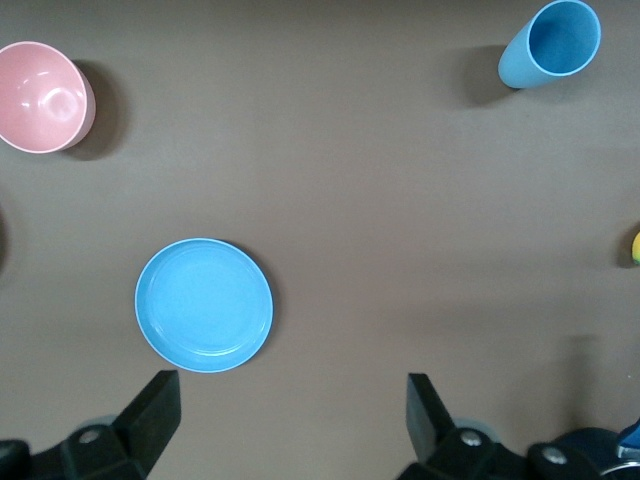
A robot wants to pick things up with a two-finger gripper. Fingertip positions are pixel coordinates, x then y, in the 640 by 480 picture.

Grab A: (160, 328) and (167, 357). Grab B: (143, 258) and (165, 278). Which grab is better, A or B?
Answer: B

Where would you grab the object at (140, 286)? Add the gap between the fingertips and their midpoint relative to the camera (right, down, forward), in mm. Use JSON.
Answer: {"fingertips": [[241, 280], [268, 255]], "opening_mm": 53, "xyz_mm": [-96, 38, 553]}

